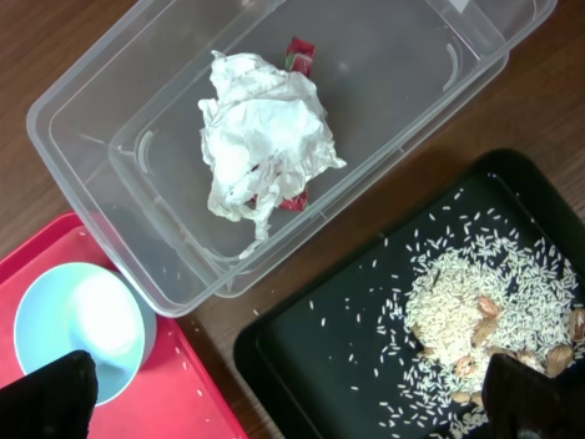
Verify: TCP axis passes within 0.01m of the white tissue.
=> no
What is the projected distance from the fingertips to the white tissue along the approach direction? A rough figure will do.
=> 0.24m
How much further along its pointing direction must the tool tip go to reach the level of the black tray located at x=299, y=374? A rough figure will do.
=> 0.19m
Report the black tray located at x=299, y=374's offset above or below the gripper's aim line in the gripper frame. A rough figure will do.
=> 0.19m down
